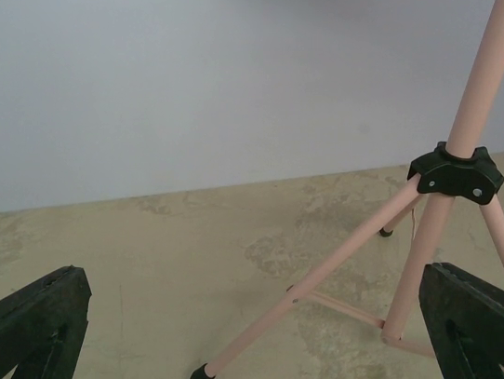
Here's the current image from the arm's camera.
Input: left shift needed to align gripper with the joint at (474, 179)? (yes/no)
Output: no
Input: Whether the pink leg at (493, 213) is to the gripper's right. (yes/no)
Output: yes
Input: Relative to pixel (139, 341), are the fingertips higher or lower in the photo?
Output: higher
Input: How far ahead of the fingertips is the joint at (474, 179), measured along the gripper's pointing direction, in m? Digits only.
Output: 0.158
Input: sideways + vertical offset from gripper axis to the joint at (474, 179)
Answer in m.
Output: right: 0.160, down: 0.055
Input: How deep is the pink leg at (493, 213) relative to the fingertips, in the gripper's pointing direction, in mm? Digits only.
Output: 149
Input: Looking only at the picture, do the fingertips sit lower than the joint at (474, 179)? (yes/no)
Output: yes
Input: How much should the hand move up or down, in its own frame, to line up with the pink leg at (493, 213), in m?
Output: down: 0.079
